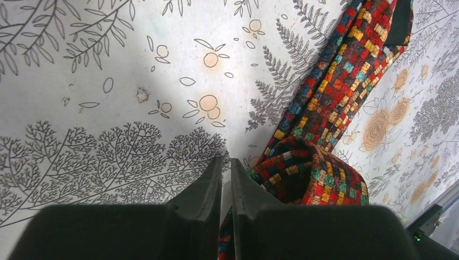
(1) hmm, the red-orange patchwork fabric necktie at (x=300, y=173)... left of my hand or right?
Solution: Right
